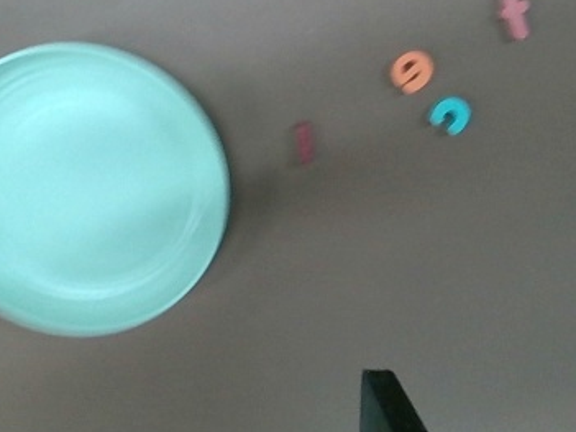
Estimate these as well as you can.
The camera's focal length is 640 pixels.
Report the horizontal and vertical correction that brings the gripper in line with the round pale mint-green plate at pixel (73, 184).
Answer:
left 0.09 meters; up 0.01 meters
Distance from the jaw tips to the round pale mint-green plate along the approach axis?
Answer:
0.27 meters
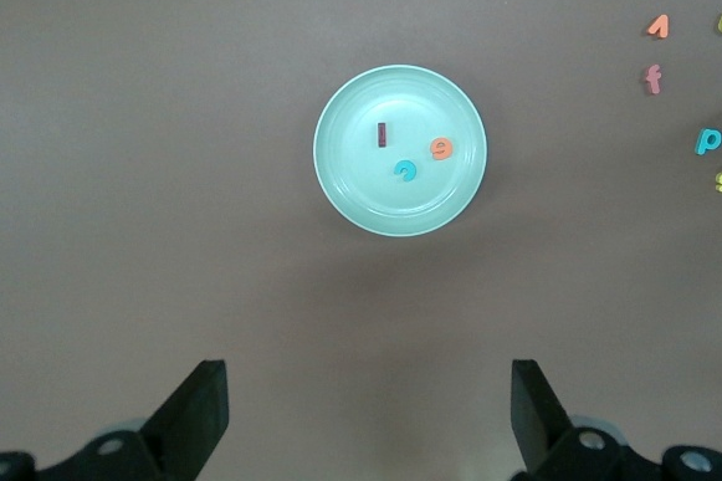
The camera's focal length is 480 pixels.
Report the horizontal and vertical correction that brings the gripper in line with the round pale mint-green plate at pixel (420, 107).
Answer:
right 0.03 meters; up 0.12 meters
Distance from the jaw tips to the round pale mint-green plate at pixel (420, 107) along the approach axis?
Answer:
0.41 meters
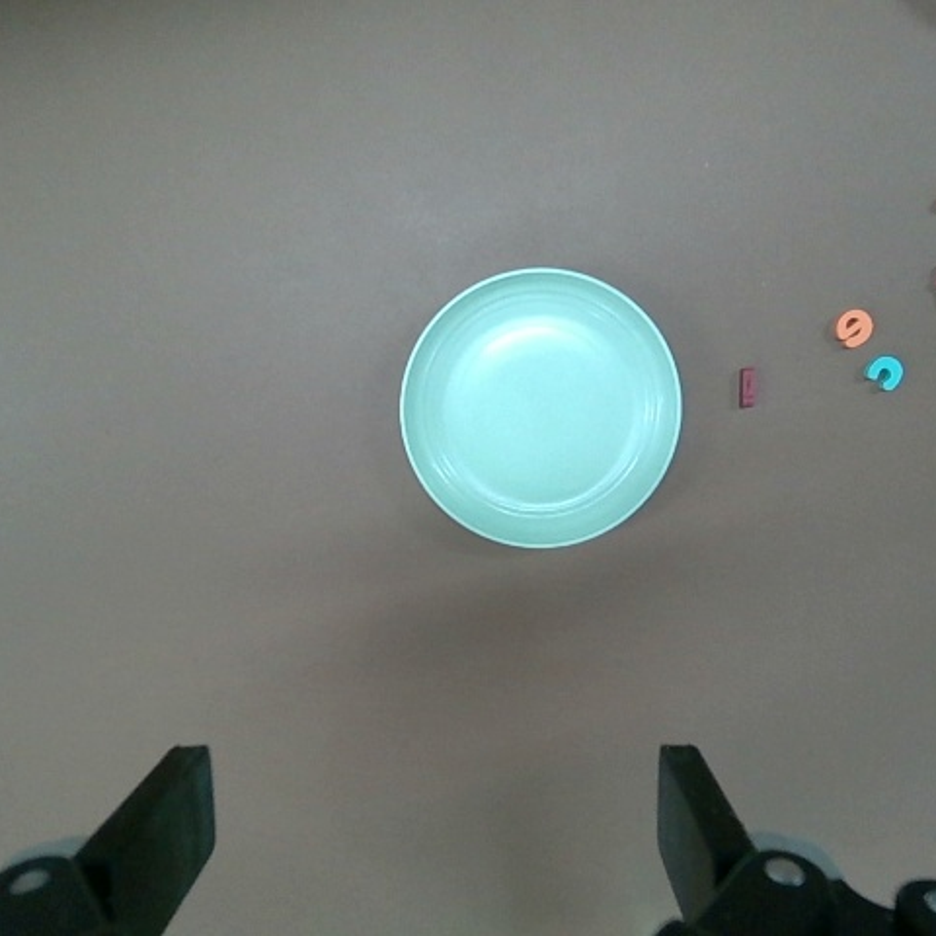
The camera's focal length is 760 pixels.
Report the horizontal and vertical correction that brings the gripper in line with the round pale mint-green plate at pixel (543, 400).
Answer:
right 0.05 meters; up 0.08 meters
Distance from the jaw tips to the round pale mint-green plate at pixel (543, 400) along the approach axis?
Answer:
0.39 meters
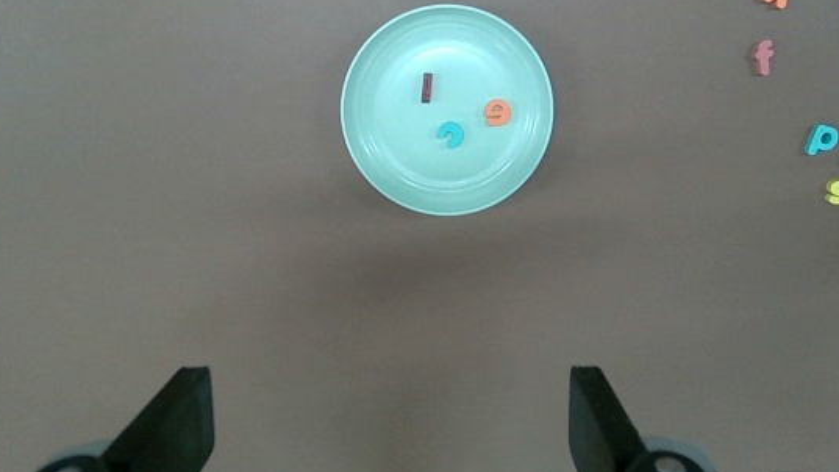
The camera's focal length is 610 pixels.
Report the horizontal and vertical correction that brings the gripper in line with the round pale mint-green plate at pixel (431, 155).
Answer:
right 0.01 meters; up 0.02 meters
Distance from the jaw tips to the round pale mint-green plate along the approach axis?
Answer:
0.43 meters
